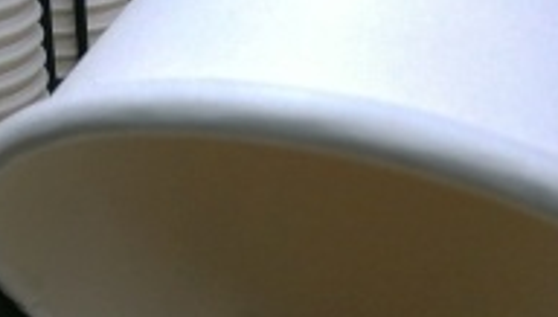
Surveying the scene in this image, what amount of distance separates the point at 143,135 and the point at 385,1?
0.91 inches

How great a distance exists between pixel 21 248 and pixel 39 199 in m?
0.010

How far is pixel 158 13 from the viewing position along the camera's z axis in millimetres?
60

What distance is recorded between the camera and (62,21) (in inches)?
13.36

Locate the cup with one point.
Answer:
(387,263)

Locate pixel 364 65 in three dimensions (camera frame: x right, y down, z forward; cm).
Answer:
(0.6, -0.7, 4.7)

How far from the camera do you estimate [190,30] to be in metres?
0.054

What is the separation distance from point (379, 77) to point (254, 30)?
0.012 meters

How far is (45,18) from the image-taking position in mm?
305

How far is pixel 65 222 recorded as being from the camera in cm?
6.4

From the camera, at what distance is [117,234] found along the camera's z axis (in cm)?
6.4

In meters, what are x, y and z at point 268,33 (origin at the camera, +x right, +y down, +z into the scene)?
(-0.001, -0.010, 0.051)

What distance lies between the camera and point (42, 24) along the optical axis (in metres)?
0.301

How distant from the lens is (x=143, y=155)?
55 millimetres

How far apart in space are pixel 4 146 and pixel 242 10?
0.082 feet
